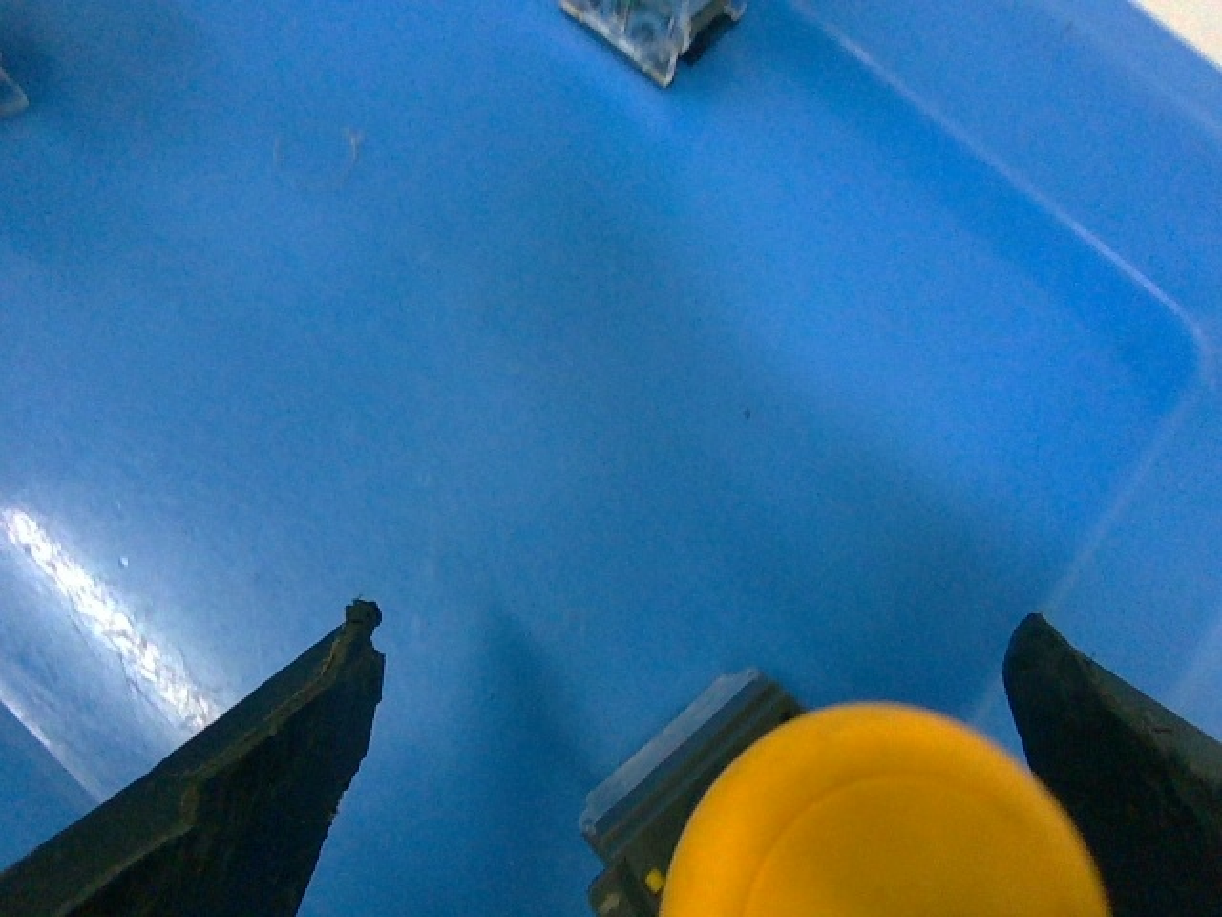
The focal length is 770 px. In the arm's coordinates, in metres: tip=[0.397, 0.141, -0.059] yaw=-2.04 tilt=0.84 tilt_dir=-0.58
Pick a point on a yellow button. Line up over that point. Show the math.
Yellow button: at (881, 812)
Spot straight below the gripper: (649, 668)
Error right in the image: about 0.011 m
Error up in the image: about -0.017 m
Image right, in the arm's axes = (cos(yaw), sin(yaw)) = (cos(-2.04), sin(-2.04)) = (-0.452, -0.892)
Image up, in the arm's axes = (-sin(yaw), cos(yaw)) = (0.892, -0.452)
Move = error right * image right + error up * image up = 0.011 * (-0.452, -0.892) + (-0.017) * (0.892, -0.452) = (-0.020, -0.002) m
Target = tip + move = (0.397, 0.141) + (-0.020, -0.002) = (0.377, 0.139) m
Length of the move = sqrt((-0.020)^2 + (-0.002)^2) = 0.02010 m
Lined up before moving (within 0.02 m)? 0.02010 >= 0.02, so no
